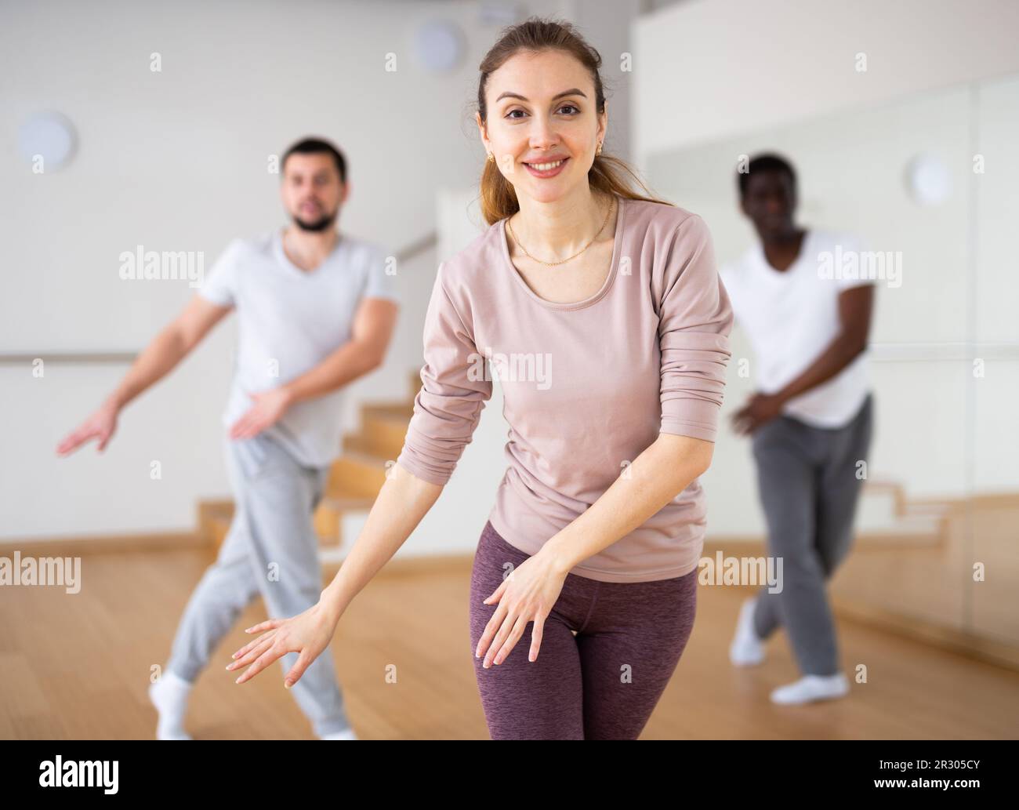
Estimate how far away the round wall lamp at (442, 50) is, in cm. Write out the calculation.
Edge pixels: (440, 19), (440, 74)
Actual size: about 30.5 cm
Apparent size = 74 - 19 = 55 px
Focal length: about 1130 px
Depth = focal length * actual size / apparent size = 1130 * 30.5 / 55 = 626.6 cm
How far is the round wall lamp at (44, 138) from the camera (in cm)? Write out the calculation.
Edge pixels: (47, 111), (47, 172)
Actual size: about 30.8 cm
Apparent size = 172 - 111 = 61 px
Depth = focal length * actual size / apparent size = 1130 * 30.8 / 61 = 570.6 cm
